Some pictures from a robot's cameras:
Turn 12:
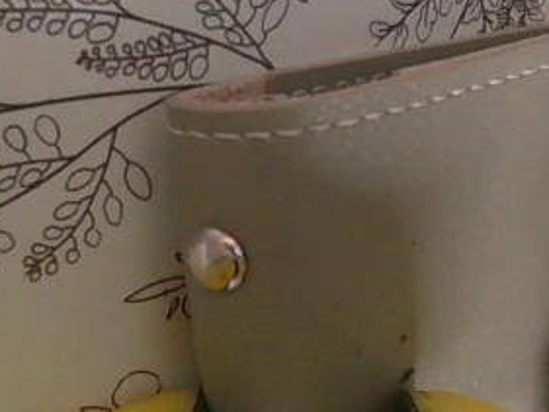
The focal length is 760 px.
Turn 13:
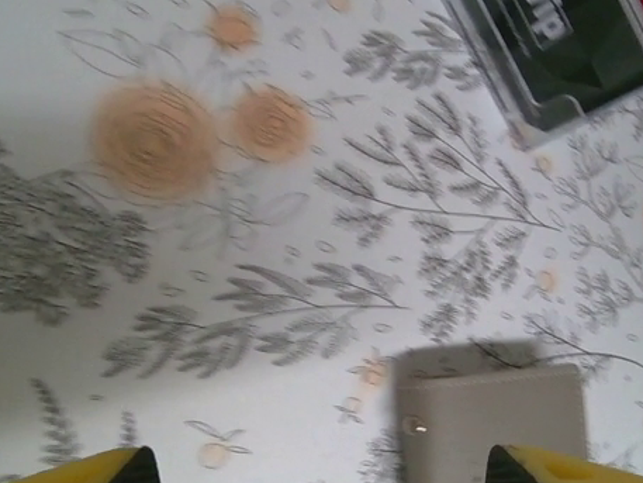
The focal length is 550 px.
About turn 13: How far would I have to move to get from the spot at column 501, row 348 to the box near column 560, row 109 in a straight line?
approx. 10.5 cm

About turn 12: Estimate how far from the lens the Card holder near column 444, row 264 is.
approx. 8.8 cm

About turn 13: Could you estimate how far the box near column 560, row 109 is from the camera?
approx. 23.8 cm

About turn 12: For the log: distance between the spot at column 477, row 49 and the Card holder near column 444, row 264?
approx. 3.2 cm

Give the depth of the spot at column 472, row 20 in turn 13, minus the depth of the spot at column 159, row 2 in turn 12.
17.2 cm

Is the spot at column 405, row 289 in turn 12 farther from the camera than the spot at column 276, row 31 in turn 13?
no

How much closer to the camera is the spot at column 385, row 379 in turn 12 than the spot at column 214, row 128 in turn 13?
10.4 cm

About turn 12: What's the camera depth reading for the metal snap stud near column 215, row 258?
approx. 7.7 cm

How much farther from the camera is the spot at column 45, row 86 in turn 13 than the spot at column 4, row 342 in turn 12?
9.1 cm

